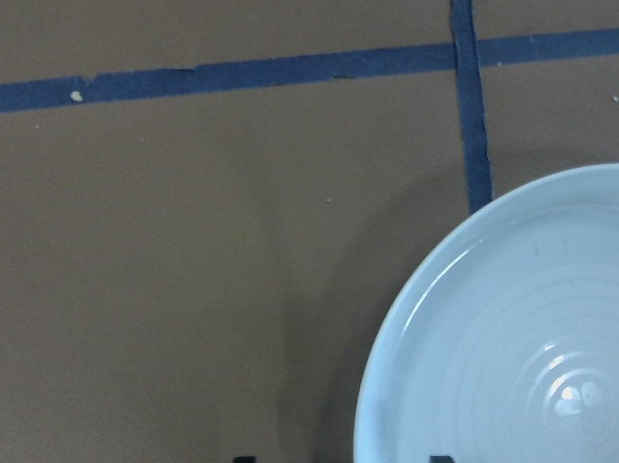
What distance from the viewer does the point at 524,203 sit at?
165 millimetres

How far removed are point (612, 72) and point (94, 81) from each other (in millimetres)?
199

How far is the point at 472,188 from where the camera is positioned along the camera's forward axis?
17.6cm

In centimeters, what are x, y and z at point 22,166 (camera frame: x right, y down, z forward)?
(-10.2, -2.3, 16.2)

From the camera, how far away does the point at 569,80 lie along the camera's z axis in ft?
0.586

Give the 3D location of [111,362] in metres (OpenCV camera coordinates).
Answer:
(-0.072, 0.048, 0.167)

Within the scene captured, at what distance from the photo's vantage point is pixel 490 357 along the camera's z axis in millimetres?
171

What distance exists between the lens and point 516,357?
171 mm

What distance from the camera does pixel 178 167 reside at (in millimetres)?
166

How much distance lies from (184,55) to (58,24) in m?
0.045

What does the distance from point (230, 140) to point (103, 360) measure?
93 millimetres

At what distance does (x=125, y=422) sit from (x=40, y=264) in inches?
2.59

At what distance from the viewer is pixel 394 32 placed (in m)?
0.172

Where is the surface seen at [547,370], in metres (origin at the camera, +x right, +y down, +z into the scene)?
(0.091, 0.053, 0.172)

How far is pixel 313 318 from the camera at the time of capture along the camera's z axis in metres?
0.172

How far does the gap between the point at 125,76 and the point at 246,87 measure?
0.142ft

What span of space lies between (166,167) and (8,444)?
0.117 meters

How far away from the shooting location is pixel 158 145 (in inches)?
6.51
